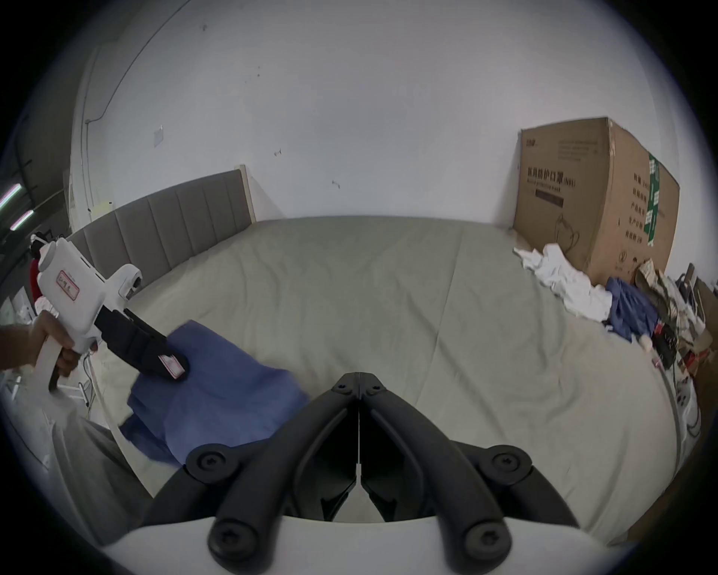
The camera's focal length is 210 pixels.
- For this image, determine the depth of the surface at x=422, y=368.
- Roughly 27.7 centimetres.
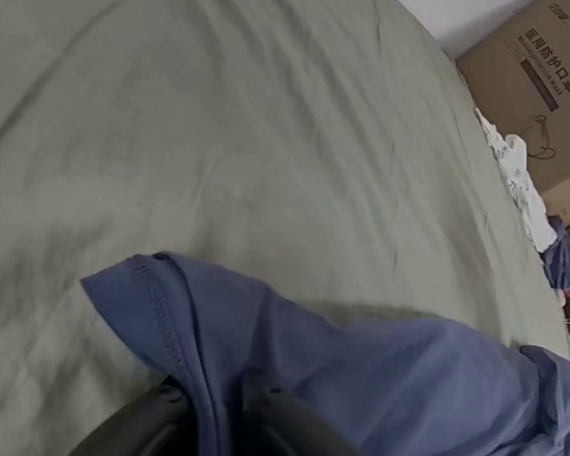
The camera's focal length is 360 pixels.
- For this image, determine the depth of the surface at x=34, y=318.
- Roughly 9.6 centimetres.
